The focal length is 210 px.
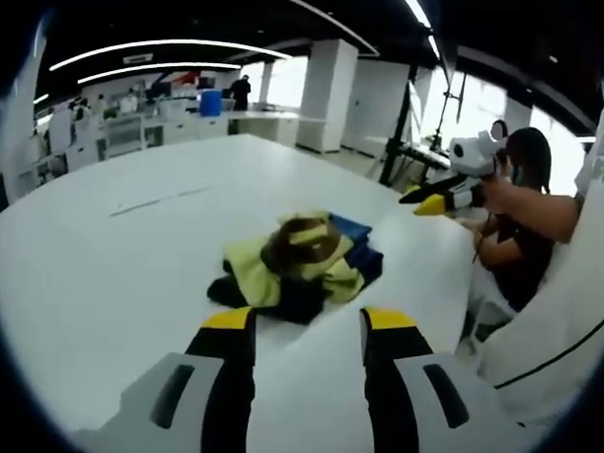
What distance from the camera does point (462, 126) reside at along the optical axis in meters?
2.661

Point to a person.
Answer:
(522, 237)

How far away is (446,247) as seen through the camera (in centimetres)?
38.1

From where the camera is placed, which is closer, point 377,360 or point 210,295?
point 377,360

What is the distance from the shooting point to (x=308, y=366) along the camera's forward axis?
17.0cm

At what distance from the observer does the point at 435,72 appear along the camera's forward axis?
2738mm

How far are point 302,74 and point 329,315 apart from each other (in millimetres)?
5480

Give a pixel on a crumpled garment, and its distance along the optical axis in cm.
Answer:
(299, 264), 22.4 cm

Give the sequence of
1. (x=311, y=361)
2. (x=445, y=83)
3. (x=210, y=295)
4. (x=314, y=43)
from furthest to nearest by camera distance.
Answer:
(x=314, y=43) > (x=445, y=83) > (x=210, y=295) > (x=311, y=361)

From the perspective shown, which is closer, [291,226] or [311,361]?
[311,361]

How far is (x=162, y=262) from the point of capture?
247 millimetres

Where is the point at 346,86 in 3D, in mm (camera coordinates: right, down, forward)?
(913, -2899, 3565)

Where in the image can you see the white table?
[102,266]

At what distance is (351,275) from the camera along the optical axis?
25.5 cm

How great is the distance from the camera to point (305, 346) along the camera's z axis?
0.188 metres

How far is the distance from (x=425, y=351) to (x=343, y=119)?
467.3 centimetres

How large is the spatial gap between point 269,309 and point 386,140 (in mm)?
2352

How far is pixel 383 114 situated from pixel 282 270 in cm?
475.7

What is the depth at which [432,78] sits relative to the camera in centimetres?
284.1

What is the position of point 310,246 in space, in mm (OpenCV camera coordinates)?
(10, 23, 245)
